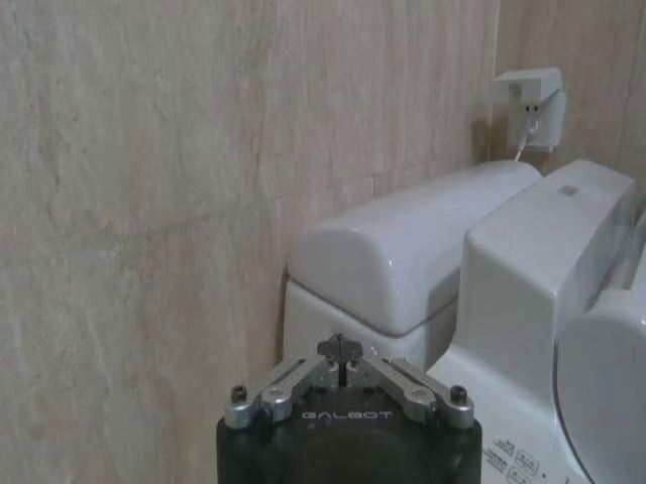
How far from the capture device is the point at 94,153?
0.252 metres

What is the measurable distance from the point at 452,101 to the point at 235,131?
0.502 metres

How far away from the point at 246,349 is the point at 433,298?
0.678 ft

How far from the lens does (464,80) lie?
0.693 m

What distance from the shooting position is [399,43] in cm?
51.4

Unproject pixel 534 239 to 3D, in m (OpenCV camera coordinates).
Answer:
(0.158, -0.005, 0.249)

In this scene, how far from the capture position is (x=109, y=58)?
0.829 feet

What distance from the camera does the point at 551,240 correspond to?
9.81 inches

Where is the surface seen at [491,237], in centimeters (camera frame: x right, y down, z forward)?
(12.3, -0.6, 24.5)

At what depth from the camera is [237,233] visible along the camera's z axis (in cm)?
34.8

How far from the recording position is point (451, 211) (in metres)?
0.347

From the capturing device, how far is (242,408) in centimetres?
11.9

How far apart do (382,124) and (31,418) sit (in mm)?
469

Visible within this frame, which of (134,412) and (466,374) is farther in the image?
(134,412)

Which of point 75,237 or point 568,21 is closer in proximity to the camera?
point 75,237

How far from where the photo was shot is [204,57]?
0.996 feet

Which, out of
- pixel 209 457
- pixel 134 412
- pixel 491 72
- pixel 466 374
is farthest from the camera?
pixel 491 72

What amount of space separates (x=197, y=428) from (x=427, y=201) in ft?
1.014

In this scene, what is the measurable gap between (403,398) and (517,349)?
13.8 cm

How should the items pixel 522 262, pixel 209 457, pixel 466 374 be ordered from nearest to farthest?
pixel 522 262, pixel 466 374, pixel 209 457

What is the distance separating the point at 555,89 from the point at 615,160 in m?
0.171

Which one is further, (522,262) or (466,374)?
(466,374)

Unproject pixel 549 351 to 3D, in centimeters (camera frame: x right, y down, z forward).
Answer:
(14.3, 5.0, 20.9)
